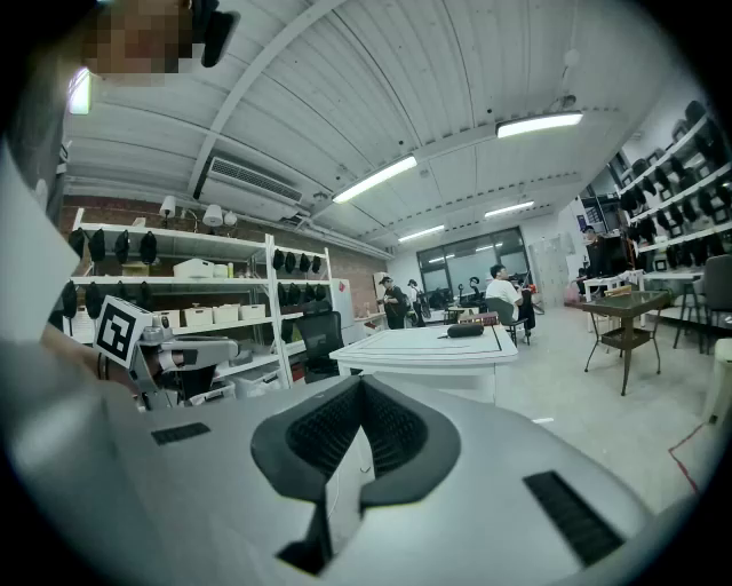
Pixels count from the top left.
Who's closer to the camera, the spot at pixel (331, 316) or the spot at pixel (456, 193)?
=> The spot at pixel (331, 316).
In terms of distance from the camera, does the spot at pixel (462, 143) exceed the spot at pixel (345, 248)?
=> No.
Not the pixel distance, the real one: how far is the spot at pixel (456, 193) from the spot at pixel (229, 213)?
=> Around 12.9 feet.
How far do you reckon the spot at pixel (462, 143) is from the spot at pixel (345, 248)?
=> Around 11.1 feet.
Which one is more in the foreground, the spot at pixel (229, 213) or the spot at pixel (382, 177)?
=> The spot at pixel (229, 213).
Range to the spot at pixel (286, 358)?
=> Around 5.9 feet.
